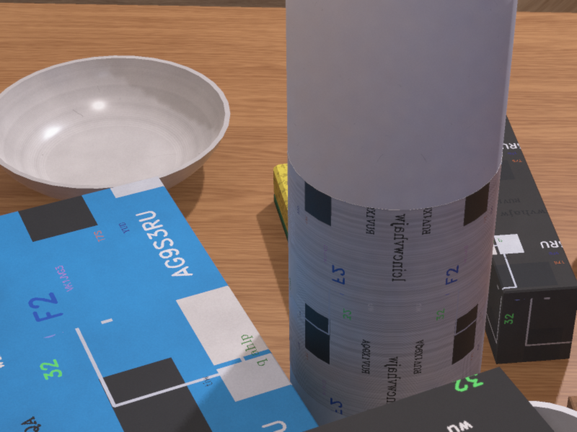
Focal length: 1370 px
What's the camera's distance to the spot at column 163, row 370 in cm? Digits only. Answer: 58.8
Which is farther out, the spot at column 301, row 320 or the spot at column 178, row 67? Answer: spot at column 178, row 67
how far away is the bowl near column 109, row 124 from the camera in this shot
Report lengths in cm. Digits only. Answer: 85.8
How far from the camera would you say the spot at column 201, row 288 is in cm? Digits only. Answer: 63.3
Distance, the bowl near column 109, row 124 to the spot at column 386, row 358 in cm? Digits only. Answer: 34.3
